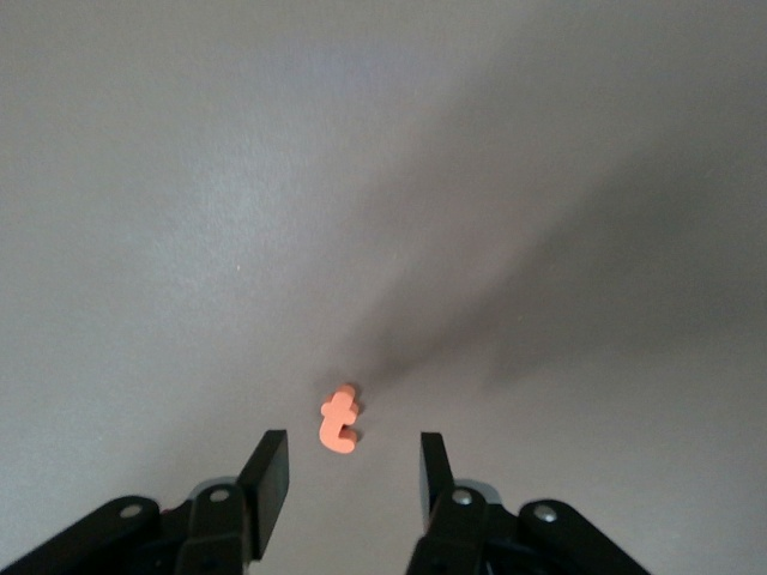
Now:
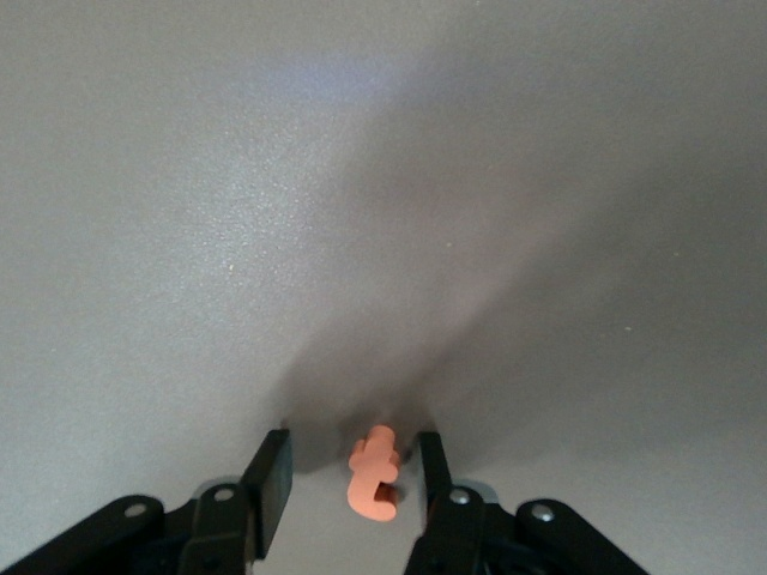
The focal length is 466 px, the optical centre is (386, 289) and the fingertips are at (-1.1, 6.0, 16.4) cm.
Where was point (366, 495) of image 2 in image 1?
[332, 433]
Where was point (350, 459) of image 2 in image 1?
[322, 407]
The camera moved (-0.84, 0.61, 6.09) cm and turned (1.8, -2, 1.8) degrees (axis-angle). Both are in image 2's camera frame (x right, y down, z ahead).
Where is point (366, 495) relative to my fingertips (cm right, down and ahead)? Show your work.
In image 1: (332, 433)
Lens distortion: small
Corrected for the turn = (332, 433) rotated by (-1.8, 2, -1.8) degrees = (353, 450)
Disparity in y = 450 - 495 = -45 px
Pixels from centre = 450 - 289 = 161 px
Depth = (focal length · move down - pixels from centre · move ahead) / disparity = (466 · 0.61 - 161 · 6.09) / (-45) = (284.26 - 980.49) / (-45) = -696.23 / (-45) = 15.5 cm
Right of the camera = (x - centre x) · depth / focal length = (366 - 386) · 15.5 / 466 = -0.7 cm
Down from the camera = (y - centre y) · depth / focal length = (495 - 289) · 15.5 / 466 = 6.9 cm
From the fingertips = (right, down, depth) - fingertips = (-0.7, 6.9, 15.5) - (-1.1, 6.0, 16.4) = (0.4, 0.9, -0.9) cm
Is that point where the fingertips would close? yes
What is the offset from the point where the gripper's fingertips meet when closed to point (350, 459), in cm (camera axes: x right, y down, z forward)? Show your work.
In image 1: (322, 407)
Lens distortion: small
Corrected for the turn = (322, 407) rotated by (-1.8, 2, -1.8) degrees = (342, 424)
Disparity in y = 424 - 459 = -35 px
Pixels from centre = 424 - 289 = 135 px
Depth = (focal length · move down - pixels from centre · move ahead) / disparity = (466 · 0.61 - 135 · 6.09) / (-35) = (284.26 - 822.15) / (-35) = -537.89 / (-35) = 15.4 cm
Right of the camera = (x - centre x) · depth / focal length = (350 - 386) · 15.4 / 466 = -1.2 cm
Down from the camera = (y - centre y) · depth / focal length = (459 - 289) · 15.4 / 466 = 5.6 cm
From the fingertips = (right, down, depth) - fingertips = (-1.2, 5.6, 15.4) - (-1.1, 6.0, 16.4) = (-0.1, -0.4, -1.0) cm
Is that point where the fingertips would close? yes
